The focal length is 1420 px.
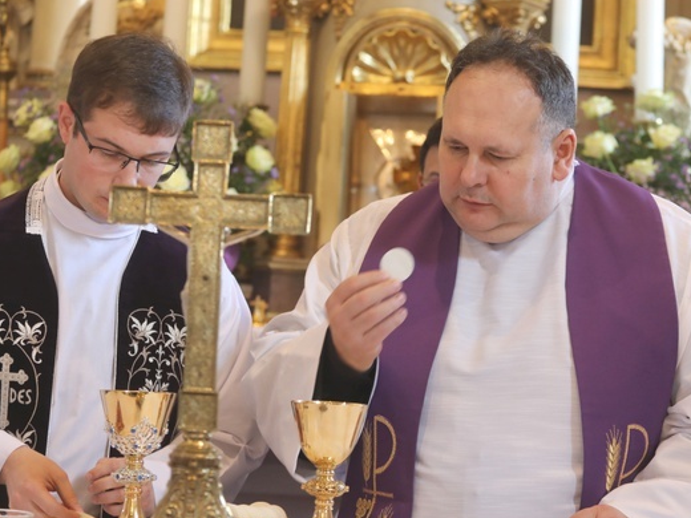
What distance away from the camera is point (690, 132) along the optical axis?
19.5ft

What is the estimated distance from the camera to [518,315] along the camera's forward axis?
127 inches

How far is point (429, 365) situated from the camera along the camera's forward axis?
10.2ft

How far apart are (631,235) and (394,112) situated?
3.62 m

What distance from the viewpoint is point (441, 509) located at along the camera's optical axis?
9.81ft

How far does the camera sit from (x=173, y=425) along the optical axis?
3.24 m

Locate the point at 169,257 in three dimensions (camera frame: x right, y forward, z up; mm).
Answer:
(-435, 3511, 5)

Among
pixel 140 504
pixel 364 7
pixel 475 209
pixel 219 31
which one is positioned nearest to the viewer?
pixel 140 504

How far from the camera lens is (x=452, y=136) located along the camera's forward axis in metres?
3.08

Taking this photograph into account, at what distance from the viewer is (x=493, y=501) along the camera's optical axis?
2.96 metres

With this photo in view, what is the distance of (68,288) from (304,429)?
1234 millimetres

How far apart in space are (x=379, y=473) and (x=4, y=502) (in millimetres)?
803

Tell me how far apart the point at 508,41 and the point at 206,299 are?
1.45 m

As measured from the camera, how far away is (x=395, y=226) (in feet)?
11.2

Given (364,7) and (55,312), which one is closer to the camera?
(55,312)

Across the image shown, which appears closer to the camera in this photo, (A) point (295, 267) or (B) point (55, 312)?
(B) point (55, 312)

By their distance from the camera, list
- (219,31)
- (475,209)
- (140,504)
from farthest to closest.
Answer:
(219,31), (475,209), (140,504)

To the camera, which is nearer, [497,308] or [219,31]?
[497,308]

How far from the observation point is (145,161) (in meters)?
3.09

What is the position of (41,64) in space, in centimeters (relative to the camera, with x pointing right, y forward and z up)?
(-161, 752, 103)

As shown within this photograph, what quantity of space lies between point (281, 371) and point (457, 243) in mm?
681

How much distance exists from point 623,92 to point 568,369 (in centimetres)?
468

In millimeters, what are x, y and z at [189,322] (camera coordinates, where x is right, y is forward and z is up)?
(-213, 1938, -86)
